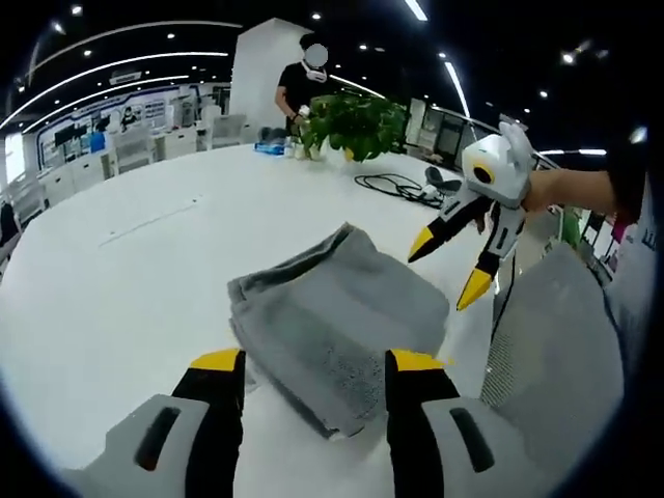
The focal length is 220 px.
1. How far back from the lens is the surface at (248, 112)?
[a] 35.2 inches
[b] 74.8 inches
[c] 51.3 inches
[d] 109.1 inches
[d]
2. How much distance separates the camera from the white round table @ (135, 270)?
[a] 5.6 inches
[b] 9.0 inches
[b]
3. Tell me the distance from the viewpoint to the surface at (278, 311).
[a] 7.4 inches
[b] 3.8 inches
[a]
